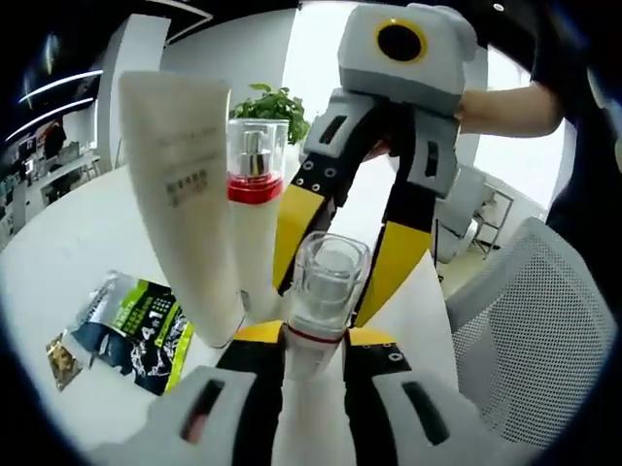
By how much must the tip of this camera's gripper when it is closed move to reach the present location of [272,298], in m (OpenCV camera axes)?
(-0.035, 0.008, 0.046)

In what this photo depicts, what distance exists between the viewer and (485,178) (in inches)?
42.00

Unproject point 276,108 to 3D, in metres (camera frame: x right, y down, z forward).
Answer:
(-0.164, -0.526, 0.744)

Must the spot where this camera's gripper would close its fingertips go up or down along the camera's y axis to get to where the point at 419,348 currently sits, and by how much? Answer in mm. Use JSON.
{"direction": "down", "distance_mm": 66}

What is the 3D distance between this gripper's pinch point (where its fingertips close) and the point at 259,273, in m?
0.045

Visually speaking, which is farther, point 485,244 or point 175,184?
point 485,244

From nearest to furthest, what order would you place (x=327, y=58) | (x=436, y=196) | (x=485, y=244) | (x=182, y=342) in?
(x=436, y=196) < (x=182, y=342) < (x=327, y=58) < (x=485, y=244)

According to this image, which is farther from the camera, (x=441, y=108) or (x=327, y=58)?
(x=327, y=58)

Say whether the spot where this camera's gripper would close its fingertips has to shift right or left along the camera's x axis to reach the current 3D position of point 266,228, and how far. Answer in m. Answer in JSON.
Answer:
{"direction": "left", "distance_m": 0.028}

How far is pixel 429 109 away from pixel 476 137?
270.1 centimetres

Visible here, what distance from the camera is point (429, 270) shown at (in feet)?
0.903

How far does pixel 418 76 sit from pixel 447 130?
0.038 m

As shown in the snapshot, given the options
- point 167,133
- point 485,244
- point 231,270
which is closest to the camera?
point 167,133

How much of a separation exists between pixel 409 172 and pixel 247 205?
0.089 metres

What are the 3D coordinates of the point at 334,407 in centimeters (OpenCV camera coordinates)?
(1.5, 13.2, 11.3)

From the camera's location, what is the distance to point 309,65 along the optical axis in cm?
182.4

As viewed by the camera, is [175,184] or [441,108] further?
[441,108]

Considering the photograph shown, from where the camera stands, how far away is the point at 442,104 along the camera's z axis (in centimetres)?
8.9

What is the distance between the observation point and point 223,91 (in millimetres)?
73

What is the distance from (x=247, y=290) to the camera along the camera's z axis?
0.146m

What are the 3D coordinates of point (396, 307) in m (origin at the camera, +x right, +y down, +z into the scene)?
(0.092, 0.085, 0.210)

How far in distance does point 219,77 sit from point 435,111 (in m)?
3.093

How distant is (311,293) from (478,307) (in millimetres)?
235

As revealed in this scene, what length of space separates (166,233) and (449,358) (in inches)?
9.79

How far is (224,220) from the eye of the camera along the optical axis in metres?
0.096

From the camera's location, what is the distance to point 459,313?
0.662 ft

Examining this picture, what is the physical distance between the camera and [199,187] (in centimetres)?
7.5
